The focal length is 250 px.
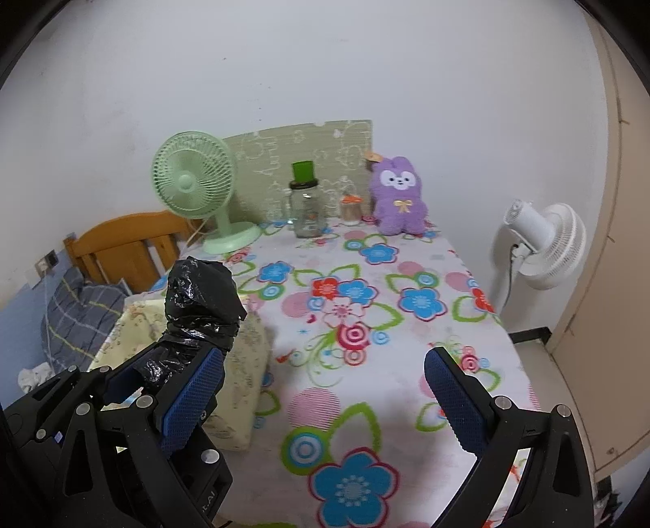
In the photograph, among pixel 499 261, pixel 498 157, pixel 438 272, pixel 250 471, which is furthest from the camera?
pixel 499 261

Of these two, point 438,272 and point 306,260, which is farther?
point 306,260

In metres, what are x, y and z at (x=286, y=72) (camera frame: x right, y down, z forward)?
(-0.099, -0.555, 0.503)

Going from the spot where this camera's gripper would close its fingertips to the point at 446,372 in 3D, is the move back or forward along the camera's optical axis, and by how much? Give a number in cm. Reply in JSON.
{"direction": "back", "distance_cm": 4.1}

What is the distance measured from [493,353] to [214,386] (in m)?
0.339

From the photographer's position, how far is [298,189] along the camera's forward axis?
559mm

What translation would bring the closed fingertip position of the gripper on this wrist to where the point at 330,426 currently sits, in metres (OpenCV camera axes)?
(0.007, 0.123, 0.107)

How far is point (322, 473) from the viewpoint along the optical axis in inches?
7.50

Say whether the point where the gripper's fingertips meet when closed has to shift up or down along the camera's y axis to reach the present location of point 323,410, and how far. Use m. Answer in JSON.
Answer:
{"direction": "down", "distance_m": 0.112}

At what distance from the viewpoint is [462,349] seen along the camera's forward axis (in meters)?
0.294

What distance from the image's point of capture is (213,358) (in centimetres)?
10.1

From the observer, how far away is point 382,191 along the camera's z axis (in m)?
0.585

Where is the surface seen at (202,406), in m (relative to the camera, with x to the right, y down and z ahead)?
(-0.050, 0.053, 0.085)

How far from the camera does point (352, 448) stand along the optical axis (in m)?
0.211

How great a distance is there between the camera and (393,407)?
0.245 meters

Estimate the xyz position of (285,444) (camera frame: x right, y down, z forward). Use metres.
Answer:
(-0.039, 0.176, 0.220)

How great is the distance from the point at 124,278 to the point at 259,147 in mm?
852

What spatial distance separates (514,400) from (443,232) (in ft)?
2.052

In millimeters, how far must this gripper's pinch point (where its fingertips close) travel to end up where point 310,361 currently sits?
199

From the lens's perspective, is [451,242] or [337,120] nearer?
[337,120]

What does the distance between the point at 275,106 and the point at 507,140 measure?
2.327 ft

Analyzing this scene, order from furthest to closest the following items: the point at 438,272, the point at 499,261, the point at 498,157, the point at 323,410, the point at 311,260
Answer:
1. the point at 499,261
2. the point at 498,157
3. the point at 311,260
4. the point at 438,272
5. the point at 323,410

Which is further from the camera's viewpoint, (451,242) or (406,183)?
(451,242)

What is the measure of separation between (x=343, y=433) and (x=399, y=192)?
1.739 ft

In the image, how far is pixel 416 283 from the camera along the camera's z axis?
0.426m

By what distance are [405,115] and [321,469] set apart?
2.507 feet

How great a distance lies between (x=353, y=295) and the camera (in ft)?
1.373
